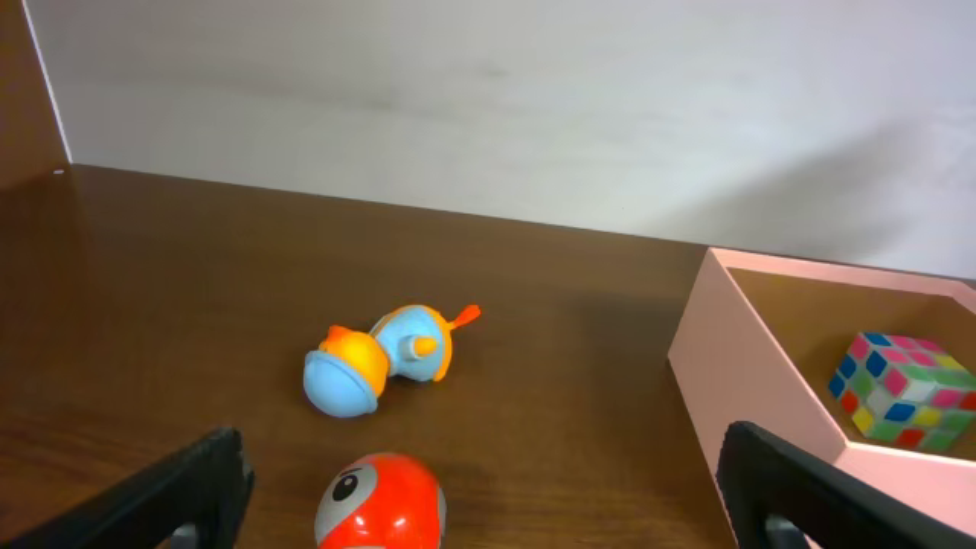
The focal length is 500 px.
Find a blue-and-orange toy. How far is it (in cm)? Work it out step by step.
Position in the image: (404, 349)
Endpoints: (304, 381), (450, 342)
Size in the image = √((450 - 304)² + (381 - 342)²) = 151 px
True size ≈ 9.7 cm
Depth = focal length · true size / size in the image = 500 · 9.7 / 151 = 32.1 cm
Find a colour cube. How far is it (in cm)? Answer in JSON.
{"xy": [903, 388], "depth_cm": 32.2}
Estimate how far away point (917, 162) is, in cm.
56.3
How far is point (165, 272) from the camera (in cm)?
44.4
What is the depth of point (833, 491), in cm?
6.6
